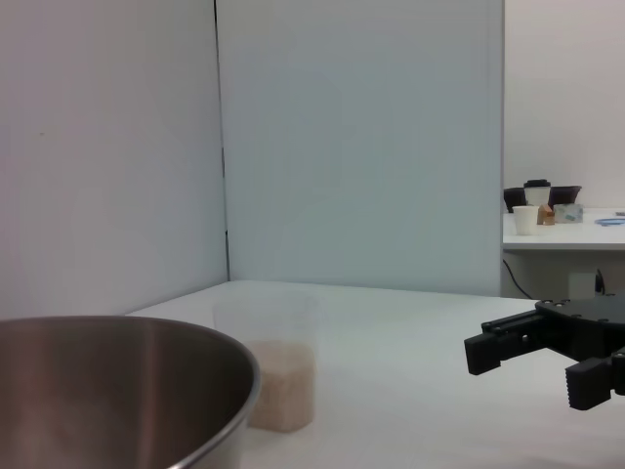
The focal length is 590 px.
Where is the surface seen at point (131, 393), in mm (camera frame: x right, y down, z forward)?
(-102, 92, 352)

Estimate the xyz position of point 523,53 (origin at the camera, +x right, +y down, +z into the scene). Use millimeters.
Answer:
(641, -542, 1768)

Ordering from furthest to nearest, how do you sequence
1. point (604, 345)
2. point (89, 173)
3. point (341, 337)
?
point (89, 173), point (341, 337), point (604, 345)

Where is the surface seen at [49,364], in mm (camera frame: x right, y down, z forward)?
(-155, 78, 364)

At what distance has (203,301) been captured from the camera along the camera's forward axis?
2.475 ft

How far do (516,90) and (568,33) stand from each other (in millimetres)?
202

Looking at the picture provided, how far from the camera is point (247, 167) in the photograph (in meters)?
0.85

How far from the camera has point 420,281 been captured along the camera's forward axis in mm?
770

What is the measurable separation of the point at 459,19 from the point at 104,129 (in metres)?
0.42

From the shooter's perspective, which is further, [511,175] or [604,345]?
[511,175]

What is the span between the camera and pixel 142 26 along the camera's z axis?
711 mm

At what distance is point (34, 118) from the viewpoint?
58.2 centimetres

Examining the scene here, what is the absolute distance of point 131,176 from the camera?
0.70 metres

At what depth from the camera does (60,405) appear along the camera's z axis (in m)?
0.36

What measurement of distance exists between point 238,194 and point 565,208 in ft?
3.36

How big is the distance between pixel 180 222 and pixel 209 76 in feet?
0.69

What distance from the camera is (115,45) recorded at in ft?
2.21

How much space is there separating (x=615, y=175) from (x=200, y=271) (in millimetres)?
1373

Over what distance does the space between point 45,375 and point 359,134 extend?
518 mm

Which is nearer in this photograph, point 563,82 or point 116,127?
point 116,127

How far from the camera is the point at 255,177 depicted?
85.0cm

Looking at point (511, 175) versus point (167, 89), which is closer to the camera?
point (167, 89)

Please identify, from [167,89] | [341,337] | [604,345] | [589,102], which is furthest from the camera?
[589,102]
